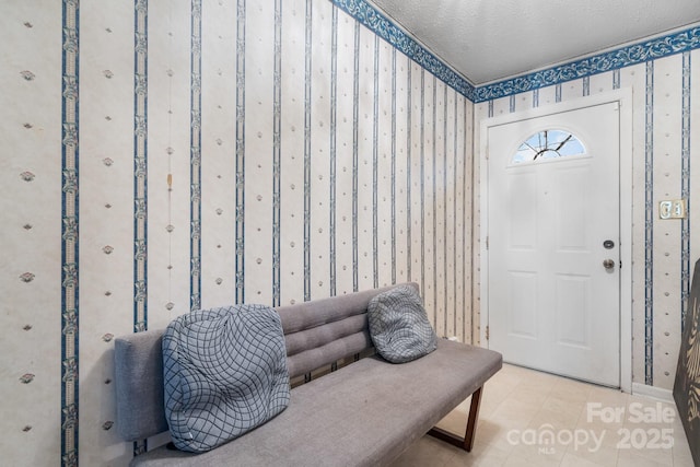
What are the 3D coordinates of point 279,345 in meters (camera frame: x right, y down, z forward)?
(-0.29, 0.45, 1.40)

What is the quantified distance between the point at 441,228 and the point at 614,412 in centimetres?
167

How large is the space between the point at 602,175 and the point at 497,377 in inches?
70.4

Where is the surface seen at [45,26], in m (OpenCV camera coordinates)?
(-0.94, -0.64, 1.06)

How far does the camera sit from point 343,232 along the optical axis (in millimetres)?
2043

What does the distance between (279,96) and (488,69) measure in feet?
7.07

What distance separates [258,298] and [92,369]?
652mm

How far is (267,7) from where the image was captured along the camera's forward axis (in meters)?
1.64

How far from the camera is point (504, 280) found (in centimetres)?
314

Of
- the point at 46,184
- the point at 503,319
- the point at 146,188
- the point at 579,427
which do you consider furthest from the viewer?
the point at 503,319

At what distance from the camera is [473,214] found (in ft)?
10.8

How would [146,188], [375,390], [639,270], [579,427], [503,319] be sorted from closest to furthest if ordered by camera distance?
[146,188] < [375,390] < [579,427] < [639,270] < [503,319]

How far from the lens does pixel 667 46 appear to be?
8.02ft

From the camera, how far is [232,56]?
152 centimetres

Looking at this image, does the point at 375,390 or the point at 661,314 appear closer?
the point at 375,390

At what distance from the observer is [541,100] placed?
9.70 ft

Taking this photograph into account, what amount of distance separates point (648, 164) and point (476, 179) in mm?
1242

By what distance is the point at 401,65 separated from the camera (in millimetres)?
2457

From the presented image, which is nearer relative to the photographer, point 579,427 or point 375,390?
point 375,390

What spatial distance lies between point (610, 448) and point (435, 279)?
141cm

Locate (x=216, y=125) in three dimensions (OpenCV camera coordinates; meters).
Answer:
(-0.57, -0.46, 1.46)

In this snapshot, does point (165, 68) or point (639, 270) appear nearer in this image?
point (165, 68)

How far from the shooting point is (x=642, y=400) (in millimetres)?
2441
